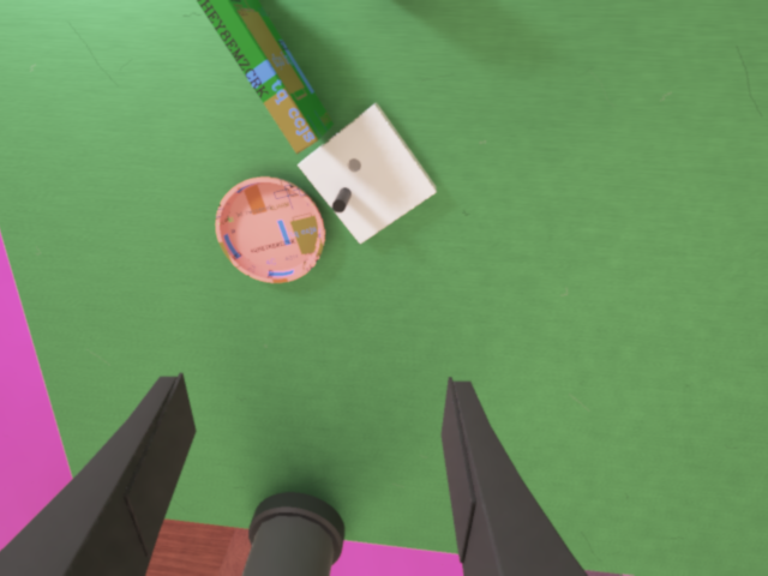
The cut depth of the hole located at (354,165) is 0.6 centimeters.
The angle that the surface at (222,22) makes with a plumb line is 90 deg.
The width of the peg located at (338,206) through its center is 0.9 centimeters.
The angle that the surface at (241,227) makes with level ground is 0 deg.
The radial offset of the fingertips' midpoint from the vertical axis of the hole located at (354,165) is 2.3 centimeters.
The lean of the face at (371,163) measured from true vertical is 90 deg.
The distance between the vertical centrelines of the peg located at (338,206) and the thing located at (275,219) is 6.0 centimeters.
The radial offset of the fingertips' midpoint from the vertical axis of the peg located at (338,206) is 3.7 centimeters.
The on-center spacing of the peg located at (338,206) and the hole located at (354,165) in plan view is 1.9 centimeters.
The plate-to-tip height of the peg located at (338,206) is 2.7 centimeters.
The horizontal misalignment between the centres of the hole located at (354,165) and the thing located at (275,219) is 7.6 centimeters.
